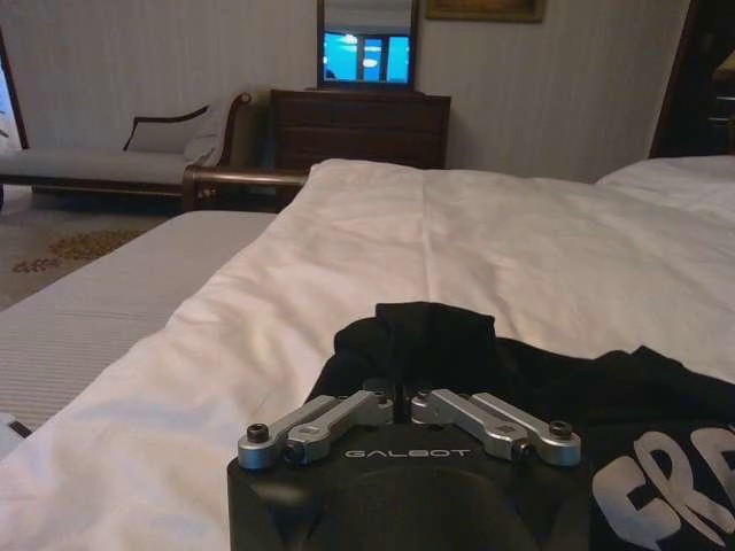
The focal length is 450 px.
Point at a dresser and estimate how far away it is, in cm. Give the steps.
Position in the image: (386, 126)
Edge pixels: (274, 129), (446, 132)
Span in pixels = √((446 - 274)² + (132 - 129)²) = 172 px
True span ≈ 109.3 cm
Depth = focal length · true span / span in pixels = 450 · 109.3 / 172 = 286.0 cm
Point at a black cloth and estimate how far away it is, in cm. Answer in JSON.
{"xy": [659, 458], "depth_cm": 23.3}
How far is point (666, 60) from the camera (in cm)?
303.6
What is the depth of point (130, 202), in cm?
332.9
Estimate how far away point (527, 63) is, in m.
3.09
